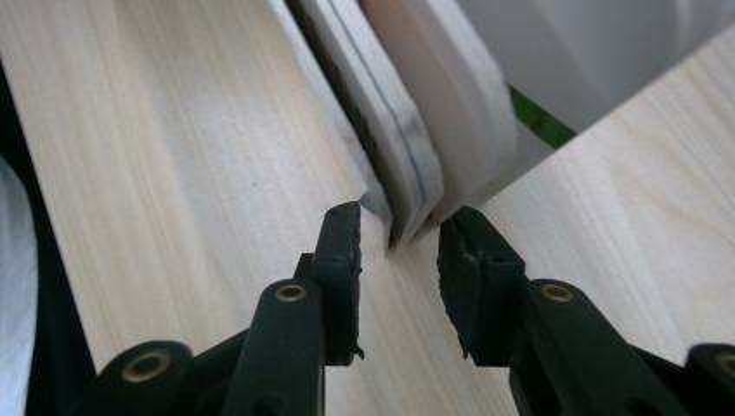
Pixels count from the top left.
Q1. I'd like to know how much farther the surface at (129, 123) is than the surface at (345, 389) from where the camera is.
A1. About 0.025 metres

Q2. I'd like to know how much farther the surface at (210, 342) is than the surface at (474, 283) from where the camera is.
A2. About 0.086 metres

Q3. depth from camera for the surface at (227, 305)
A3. About 0.167 metres

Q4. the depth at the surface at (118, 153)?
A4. About 0.181 metres

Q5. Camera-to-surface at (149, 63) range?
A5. About 0.187 metres

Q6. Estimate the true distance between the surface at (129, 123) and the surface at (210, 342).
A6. About 0.112 metres

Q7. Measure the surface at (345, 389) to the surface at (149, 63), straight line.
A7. About 0.182 metres

